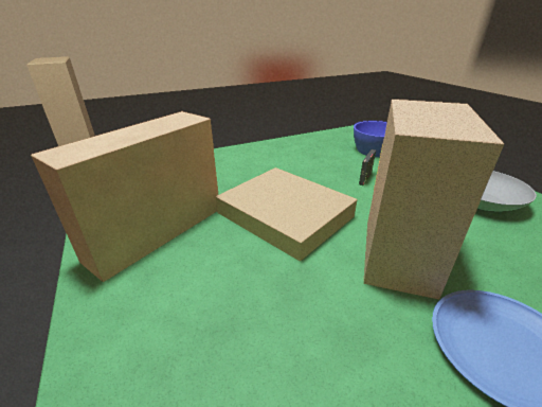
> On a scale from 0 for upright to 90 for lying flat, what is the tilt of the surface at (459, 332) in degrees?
90°
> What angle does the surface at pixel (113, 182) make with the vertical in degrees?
0°
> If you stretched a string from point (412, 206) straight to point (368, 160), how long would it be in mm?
314 mm
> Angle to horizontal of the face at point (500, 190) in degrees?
37°
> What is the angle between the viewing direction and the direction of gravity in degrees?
58°
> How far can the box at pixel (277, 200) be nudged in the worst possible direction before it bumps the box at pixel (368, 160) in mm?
114 mm
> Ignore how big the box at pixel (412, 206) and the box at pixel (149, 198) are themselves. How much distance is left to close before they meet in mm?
273 mm
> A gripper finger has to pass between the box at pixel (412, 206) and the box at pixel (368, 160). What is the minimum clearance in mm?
140 mm
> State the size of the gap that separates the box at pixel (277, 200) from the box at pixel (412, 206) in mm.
28 mm
